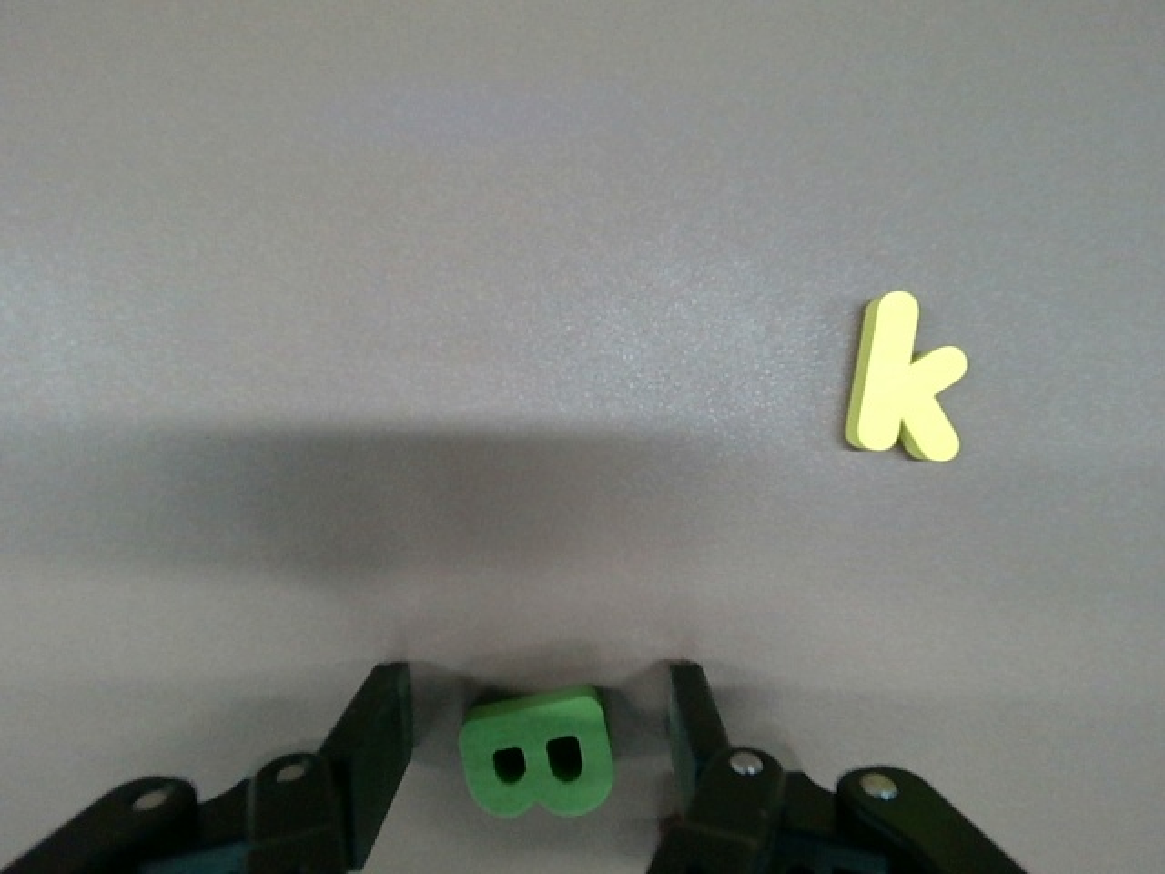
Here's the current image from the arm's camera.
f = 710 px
Looking through the camera, the small green foam letter located at [539, 747] is about 14.6 centimeters away.
The small green foam letter located at [539, 747] is roughly 3.1 centimeters across.
